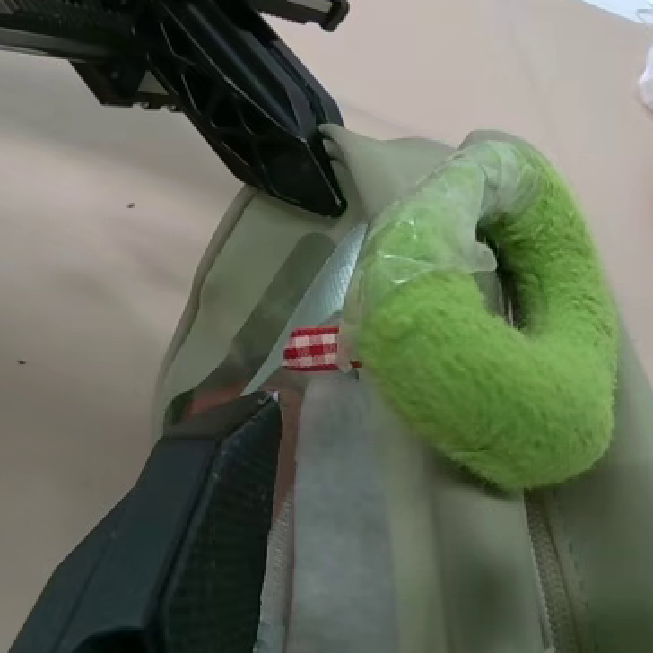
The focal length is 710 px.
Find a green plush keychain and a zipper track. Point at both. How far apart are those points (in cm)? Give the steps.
Green plush keychain: pixel (510, 400), depth ≈ 9.8 cm
Zipper track: pixel (565, 625), depth ≈ 10.5 cm
Difference across the image ≈ 3.5 cm
Depth difference = 10.5 - 9.8 = 0.7 cm
Distance = √(difference across the image² + depth difference²) = √(3.5² + 0.7²) = 3.6 cm
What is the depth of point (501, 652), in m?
0.098
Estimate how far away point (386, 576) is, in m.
0.107
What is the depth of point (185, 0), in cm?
18.5
